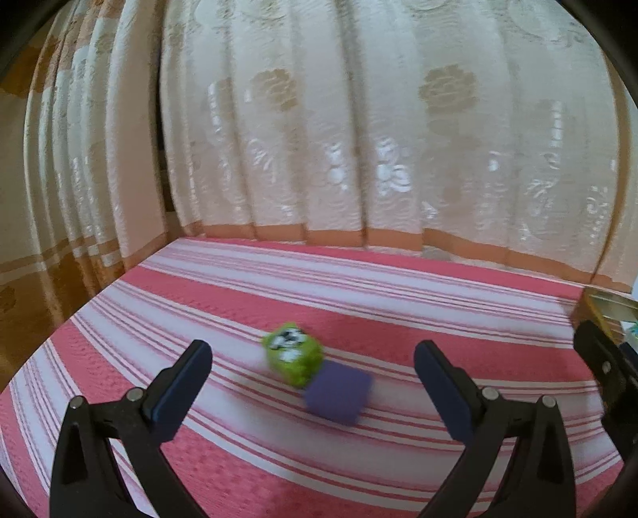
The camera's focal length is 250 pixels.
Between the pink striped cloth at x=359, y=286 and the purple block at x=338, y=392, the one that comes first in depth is the purple block.
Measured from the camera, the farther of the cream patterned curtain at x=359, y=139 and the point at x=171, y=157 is the point at x=171, y=157.
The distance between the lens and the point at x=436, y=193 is 32.5 cm.
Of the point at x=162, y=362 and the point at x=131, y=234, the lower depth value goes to the point at x=162, y=362.
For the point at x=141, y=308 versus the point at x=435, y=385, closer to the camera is the point at x=435, y=385.
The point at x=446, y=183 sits 30.9 cm from the camera.
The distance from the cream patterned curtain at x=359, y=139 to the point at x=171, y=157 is 36.4 cm.
